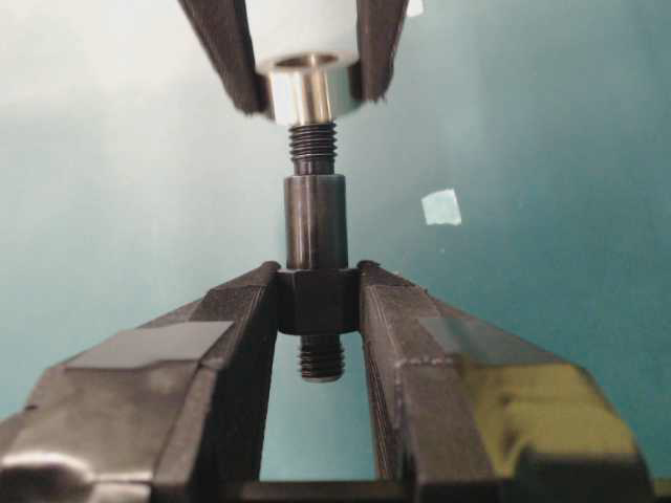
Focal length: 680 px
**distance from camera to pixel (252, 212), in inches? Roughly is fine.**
10 inches

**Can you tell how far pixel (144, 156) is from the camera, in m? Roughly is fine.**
0.26 metres

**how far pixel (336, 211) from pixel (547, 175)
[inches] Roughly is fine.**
4 inches

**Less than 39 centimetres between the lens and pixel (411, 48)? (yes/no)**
Yes

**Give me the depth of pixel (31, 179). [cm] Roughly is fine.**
26 centimetres

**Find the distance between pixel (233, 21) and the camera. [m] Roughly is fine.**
0.12 metres

